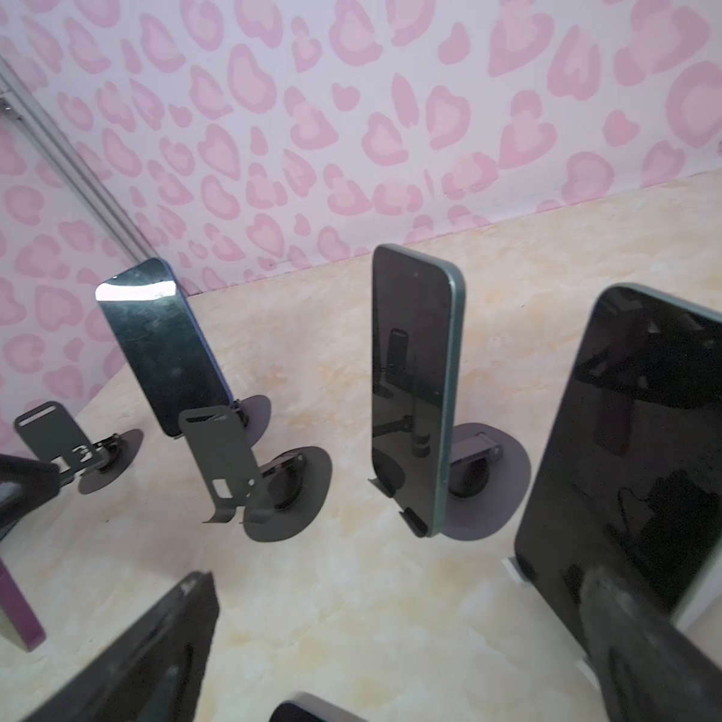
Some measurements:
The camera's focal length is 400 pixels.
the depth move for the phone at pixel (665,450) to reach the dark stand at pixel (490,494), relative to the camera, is farther
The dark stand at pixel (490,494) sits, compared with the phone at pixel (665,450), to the left in the photo.
